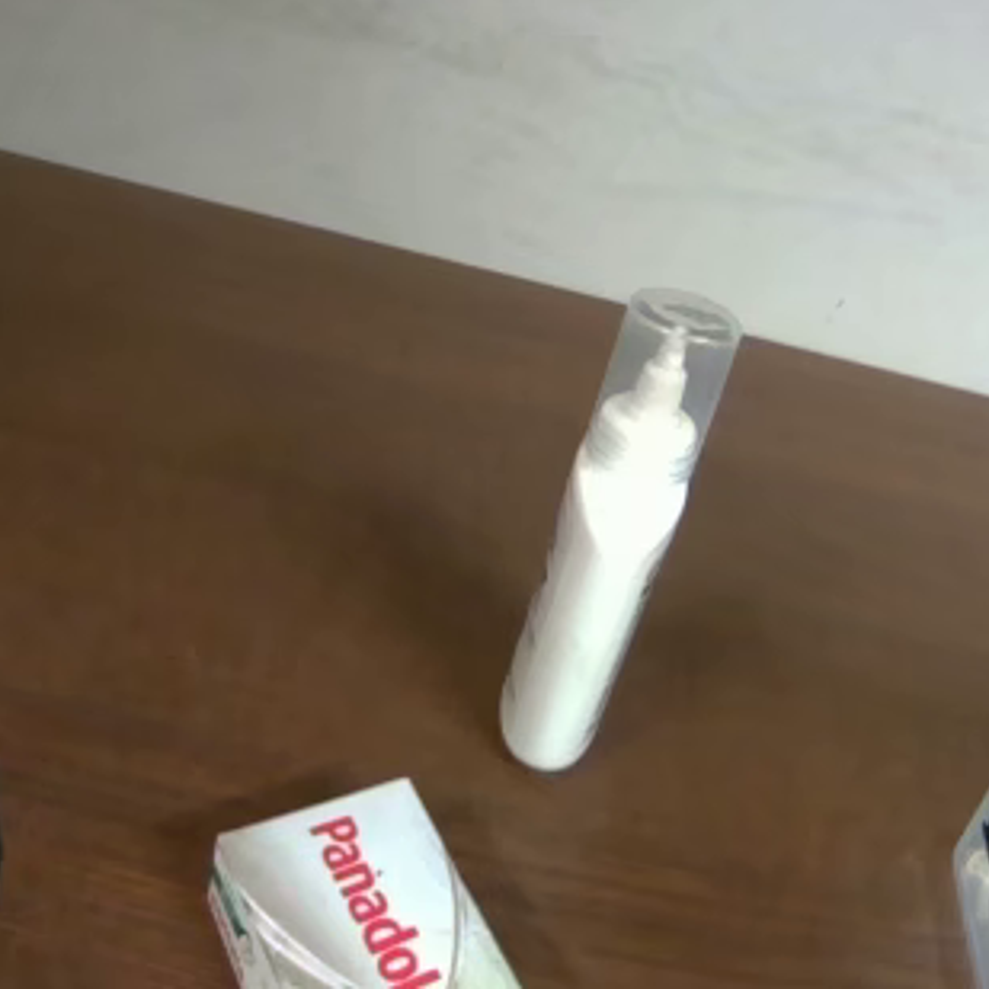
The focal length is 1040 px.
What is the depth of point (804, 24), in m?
0.55
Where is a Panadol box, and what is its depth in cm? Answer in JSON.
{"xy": [360, 910], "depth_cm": 22.9}
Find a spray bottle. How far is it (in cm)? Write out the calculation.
Location: (596, 558)
Opposite edges: (559, 513), (666, 549)
Apparent size = √((666 - 559)² + (549 - 513)²) = 113 px
Actual size ≈ 2.9 cm
Distance from the camera = focal length × actual size / apparent size = 1040 × 2.9 / 113 = 26.7 cm
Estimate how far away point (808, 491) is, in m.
0.49
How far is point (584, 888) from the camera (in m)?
0.28
